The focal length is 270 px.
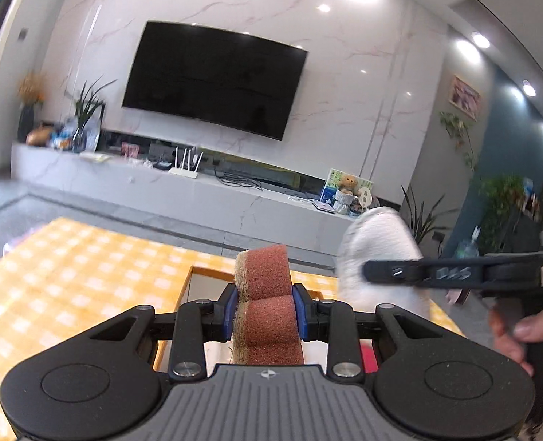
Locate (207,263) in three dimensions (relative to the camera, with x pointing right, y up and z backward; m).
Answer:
(-0.149, -0.100, -0.616)

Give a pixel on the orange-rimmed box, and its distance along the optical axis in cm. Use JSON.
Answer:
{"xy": [208, 272], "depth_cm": 39.9}

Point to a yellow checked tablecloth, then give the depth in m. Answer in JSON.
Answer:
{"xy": [66, 274], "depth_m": 0.405}

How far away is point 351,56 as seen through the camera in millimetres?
1713

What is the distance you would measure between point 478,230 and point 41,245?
316.0cm

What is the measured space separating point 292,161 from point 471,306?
189.8 cm

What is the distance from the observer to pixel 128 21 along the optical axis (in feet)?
4.729

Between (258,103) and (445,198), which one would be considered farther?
(445,198)

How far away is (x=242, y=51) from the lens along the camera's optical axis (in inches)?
61.37

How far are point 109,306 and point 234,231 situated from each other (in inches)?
56.99

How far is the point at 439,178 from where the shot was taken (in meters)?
2.132

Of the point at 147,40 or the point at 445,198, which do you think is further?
the point at 445,198

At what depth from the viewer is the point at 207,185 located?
170.8cm

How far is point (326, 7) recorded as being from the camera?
61.43 inches

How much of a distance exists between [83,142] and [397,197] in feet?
8.307

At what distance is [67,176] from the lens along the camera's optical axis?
1564 mm

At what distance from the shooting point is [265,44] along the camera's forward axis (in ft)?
5.111

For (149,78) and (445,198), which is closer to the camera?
(149,78)

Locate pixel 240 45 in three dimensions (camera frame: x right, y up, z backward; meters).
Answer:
(-0.205, 1.170, -1.543)

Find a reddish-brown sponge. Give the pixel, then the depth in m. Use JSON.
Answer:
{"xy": [264, 303], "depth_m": 0.132}
